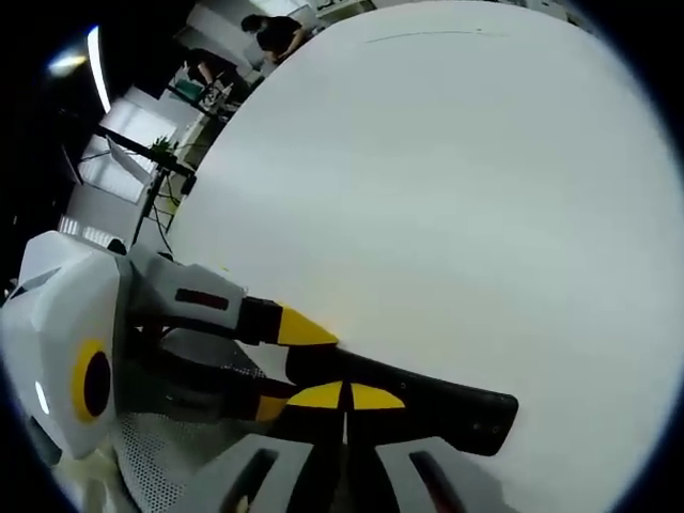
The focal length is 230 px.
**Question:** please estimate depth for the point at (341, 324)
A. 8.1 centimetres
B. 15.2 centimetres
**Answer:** B

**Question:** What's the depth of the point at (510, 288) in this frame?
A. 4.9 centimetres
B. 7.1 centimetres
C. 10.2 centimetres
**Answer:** C

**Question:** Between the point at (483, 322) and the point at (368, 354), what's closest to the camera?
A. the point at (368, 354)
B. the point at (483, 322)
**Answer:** B

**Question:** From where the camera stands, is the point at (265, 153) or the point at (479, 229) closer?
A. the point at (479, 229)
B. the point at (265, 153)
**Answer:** A

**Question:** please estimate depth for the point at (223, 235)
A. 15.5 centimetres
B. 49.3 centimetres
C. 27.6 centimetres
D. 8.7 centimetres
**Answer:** C

